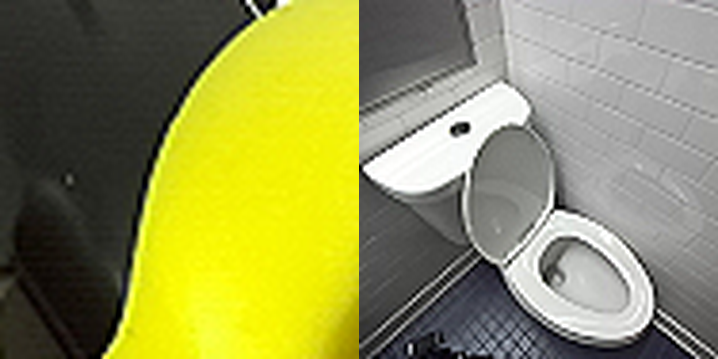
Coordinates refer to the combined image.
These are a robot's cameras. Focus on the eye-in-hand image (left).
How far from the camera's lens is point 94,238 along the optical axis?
0.334 metres

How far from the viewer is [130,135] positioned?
1.017ft

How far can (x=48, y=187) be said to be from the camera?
351 millimetres

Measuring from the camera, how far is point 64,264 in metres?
0.327

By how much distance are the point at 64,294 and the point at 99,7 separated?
7.86 inches

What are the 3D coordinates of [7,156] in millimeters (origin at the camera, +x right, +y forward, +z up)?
(-165, 439, 22)

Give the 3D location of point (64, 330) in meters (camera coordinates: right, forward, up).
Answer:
(-0.082, 0.315, -0.108)

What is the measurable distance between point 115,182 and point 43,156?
7.5 centimetres

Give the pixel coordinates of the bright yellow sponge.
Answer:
[351, 217]

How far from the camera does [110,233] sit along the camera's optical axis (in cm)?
32.7

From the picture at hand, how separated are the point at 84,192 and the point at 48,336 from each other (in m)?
0.105

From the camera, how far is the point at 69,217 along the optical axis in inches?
13.42

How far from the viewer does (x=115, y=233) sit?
0.325m

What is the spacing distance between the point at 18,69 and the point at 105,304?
19.5cm

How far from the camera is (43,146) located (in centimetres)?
35.7
